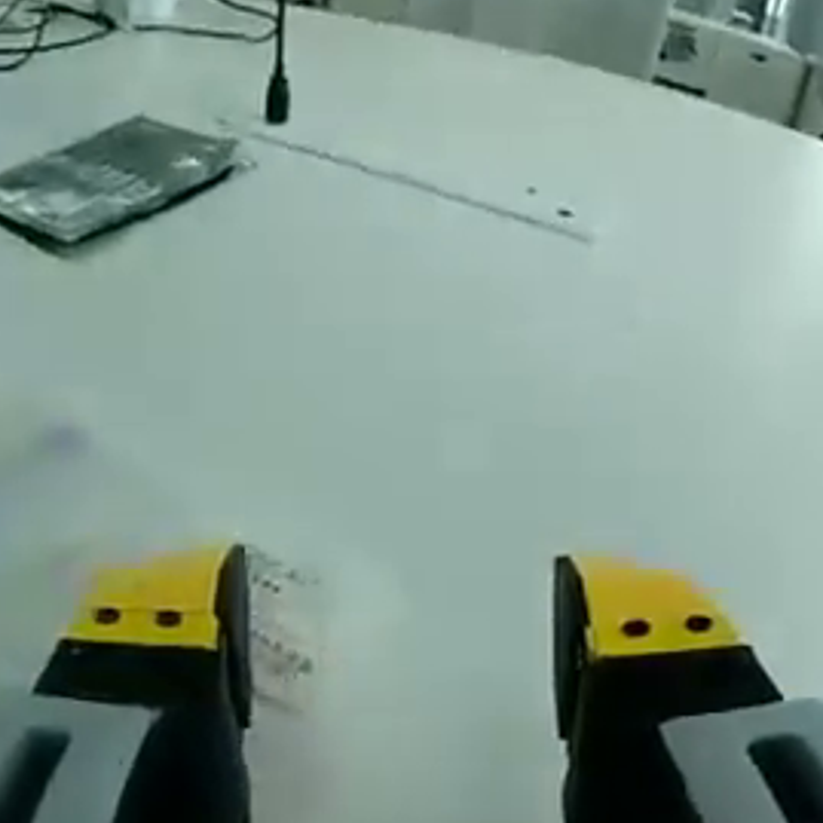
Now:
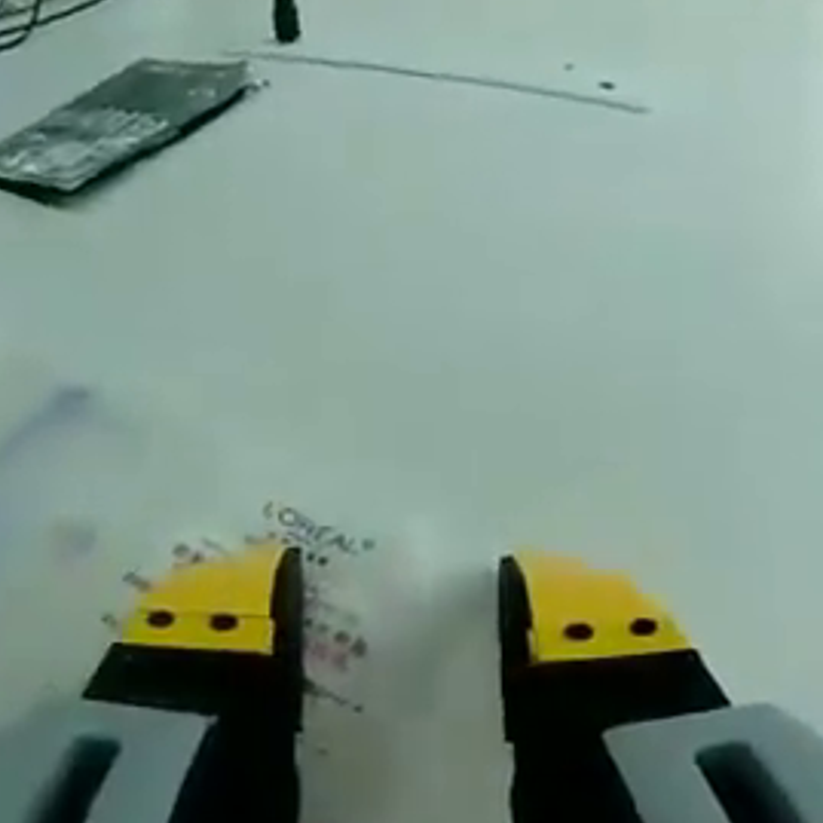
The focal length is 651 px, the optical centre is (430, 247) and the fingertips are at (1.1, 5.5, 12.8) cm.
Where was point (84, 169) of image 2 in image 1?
[80, 223]
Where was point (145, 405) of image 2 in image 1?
[125, 450]
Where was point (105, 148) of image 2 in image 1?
[101, 204]
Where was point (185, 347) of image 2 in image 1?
[167, 408]
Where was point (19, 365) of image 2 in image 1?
[10, 398]
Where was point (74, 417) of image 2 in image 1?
[60, 453]
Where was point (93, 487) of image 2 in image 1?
[74, 518]
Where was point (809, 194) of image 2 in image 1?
[753, 329]
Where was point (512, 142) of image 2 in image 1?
[475, 260]
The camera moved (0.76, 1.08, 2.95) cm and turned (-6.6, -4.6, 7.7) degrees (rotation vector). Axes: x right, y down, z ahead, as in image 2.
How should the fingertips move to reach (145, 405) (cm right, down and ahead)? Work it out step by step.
Match in image 1: (125, 450)
Lens distortion: too large to triangulate
Depth by eye ≈ 15.9 cm
Right of the camera ≈ -7.7 cm
Down from the camera ≈ 4.2 cm
From the fingertips = (right, down, depth) − fingertips = (-7.7, 4.2, 15.9) − (1.1, 5.5, 12.8) = (-8.8, -1.3, 3.1) cm
If I closed now, would that point be between the fingertips? no
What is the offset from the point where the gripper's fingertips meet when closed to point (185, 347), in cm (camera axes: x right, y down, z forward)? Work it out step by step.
Match in image 1: (167, 408)
Lens distortion: too large to triangulate
Depth by eye ≈ 17.8 cm
Right of the camera ≈ -7.1 cm
Down from the camera ≈ 2.9 cm
From the fingertips = (right, down, depth) − fingertips = (-7.1, 2.9, 17.8) − (1.1, 5.5, 12.8) = (-8.2, -2.6, 5.0) cm
If I closed now, would that point be between the fingertips? no
